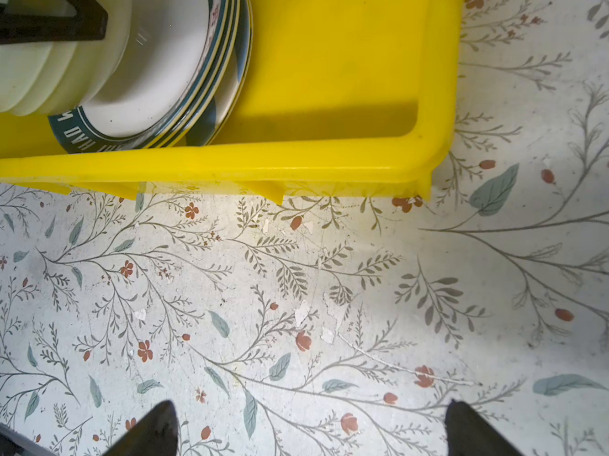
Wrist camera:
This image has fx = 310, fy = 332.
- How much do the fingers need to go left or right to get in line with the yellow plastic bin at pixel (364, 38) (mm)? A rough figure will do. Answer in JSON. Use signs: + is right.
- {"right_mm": 38}
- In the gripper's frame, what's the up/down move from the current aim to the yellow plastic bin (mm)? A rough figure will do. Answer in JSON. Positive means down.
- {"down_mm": -111}
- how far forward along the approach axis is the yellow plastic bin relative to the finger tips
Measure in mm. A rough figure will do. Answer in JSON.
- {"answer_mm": 191}
